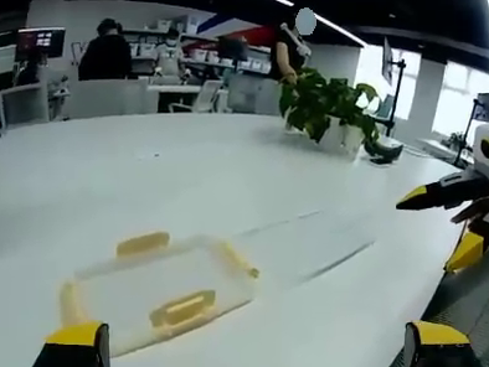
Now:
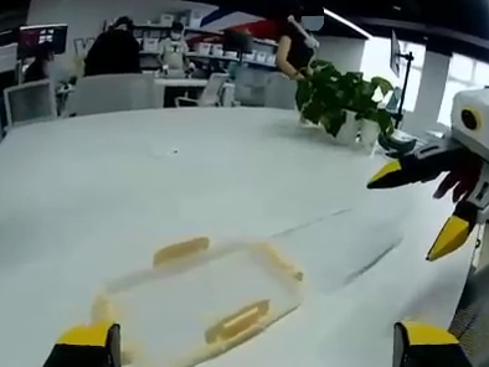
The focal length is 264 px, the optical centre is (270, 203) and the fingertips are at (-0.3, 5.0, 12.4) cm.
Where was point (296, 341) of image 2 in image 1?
[242, 333]
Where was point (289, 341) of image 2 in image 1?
[236, 332]
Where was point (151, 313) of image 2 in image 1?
[110, 298]
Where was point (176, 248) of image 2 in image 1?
[139, 241]
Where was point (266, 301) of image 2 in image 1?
[212, 292]
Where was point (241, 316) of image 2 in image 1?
[185, 303]
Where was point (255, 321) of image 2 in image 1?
[201, 310]
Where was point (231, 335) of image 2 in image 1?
[177, 321]
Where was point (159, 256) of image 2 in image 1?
[122, 247]
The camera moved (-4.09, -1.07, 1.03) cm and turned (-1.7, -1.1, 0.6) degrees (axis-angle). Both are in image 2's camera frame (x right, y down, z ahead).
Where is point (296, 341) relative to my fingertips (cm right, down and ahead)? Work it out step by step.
Same point in image 1: (242, 333)
Lens distortion: too large to triangulate
Estimated depth ≈ 20.4 cm
Right of the camera ≈ 2.2 cm
Down from the camera ≈ 11.8 cm
Offset = (right, down, depth) - fingertips = (2.2, 11.8, 20.4) - (-0.3, 5.0, 12.4) = (2.5, 6.8, 8.0) cm
Would closing now pinch that exact spot? no
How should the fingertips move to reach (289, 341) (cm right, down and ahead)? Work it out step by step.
Same point in image 1: (236, 332)
Lens distortion: too large to triangulate
Estimated depth ≈ 20.4 cm
Right of the camera ≈ 1.7 cm
Down from the camera ≈ 11.8 cm
Offset = (right, down, depth) - fingertips = (1.7, 11.8, 20.4) - (-0.3, 5.0, 12.4) = (2.0, 6.8, 8.0) cm
Would closing now pinch that exact spot? no
